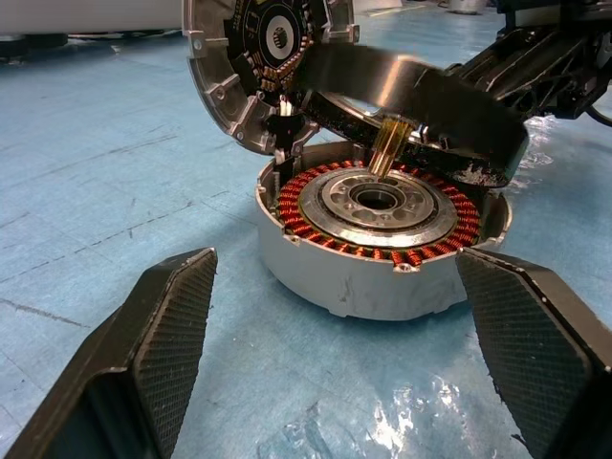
How far from the camera would you say the surface at column 524, row 228 is? 17.9 cm
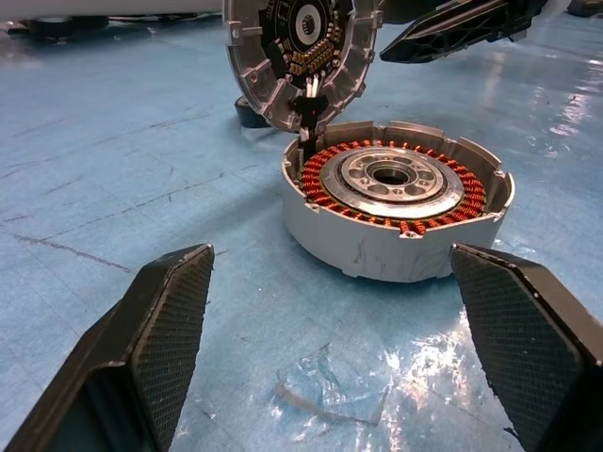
How far from the camera would you say the surface at column 480, row 280 is? 9.0 cm
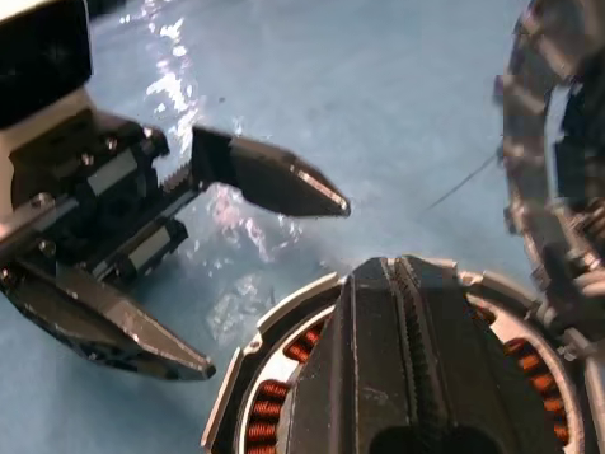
How far from the camera would you say the surface at column 357, row 392 is? 6.2 cm
